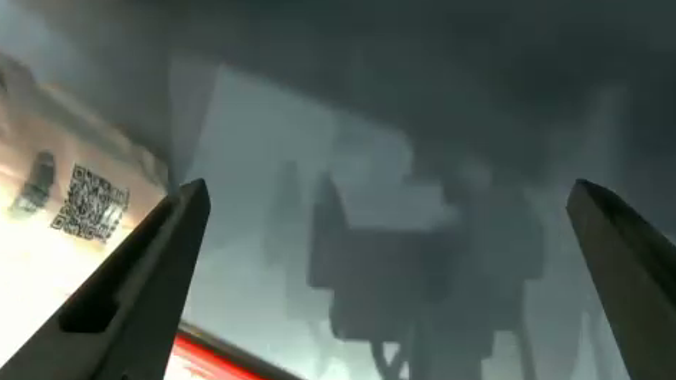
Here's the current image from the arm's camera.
**Question:** Estimate depth: the point at 586,66.
**Answer:** 237 millimetres

**Question:** Which sits further from the lens, the point at 465,373 or the point at 648,367?
**Answer:** the point at 465,373

**Question:** Camera-to-point at 561,2 range?
**Answer:** 246 millimetres

**Question:** The point at 53,349 nearer to the lens than the point at 561,314? Reply YES or NO.
**Answer:** YES

**Question:** How distant is the point at 586,66 from the point at 53,349?
**Answer:** 253 millimetres

**Question:** Give me the range from the camera to the point at 389,148.
**Answer:** 242 millimetres

